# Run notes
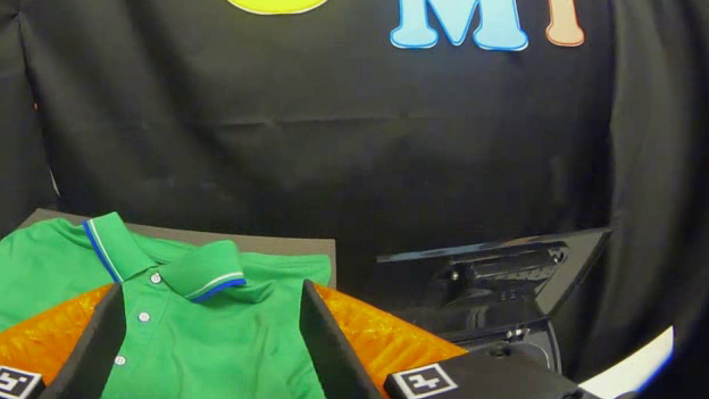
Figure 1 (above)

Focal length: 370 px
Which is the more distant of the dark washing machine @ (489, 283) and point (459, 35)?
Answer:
Point (459, 35).
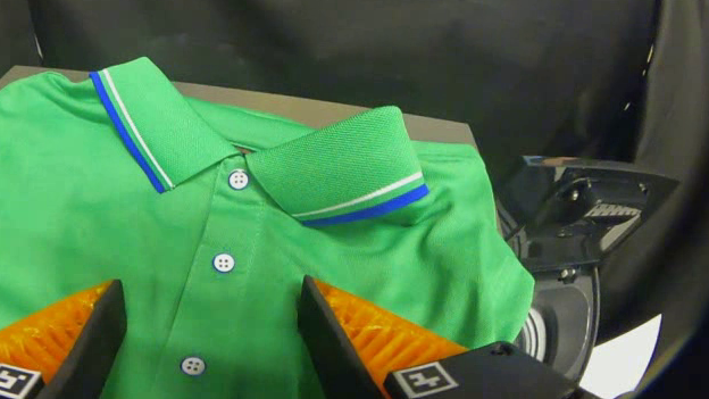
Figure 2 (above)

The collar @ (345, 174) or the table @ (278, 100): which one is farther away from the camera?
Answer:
The table.
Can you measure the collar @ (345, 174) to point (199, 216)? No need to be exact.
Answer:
75 millimeters.
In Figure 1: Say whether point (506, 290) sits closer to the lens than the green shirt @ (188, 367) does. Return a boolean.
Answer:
False
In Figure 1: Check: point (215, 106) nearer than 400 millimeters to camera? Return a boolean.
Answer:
False
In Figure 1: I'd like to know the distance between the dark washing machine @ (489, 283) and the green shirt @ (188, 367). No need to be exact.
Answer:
324 millimeters.
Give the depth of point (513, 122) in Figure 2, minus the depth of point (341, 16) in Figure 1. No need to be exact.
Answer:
204 millimeters.
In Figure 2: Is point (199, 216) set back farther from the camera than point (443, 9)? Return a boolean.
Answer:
False
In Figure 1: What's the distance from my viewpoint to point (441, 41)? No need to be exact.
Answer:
797 millimeters.
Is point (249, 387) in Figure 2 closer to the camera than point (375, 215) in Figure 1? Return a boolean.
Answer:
True
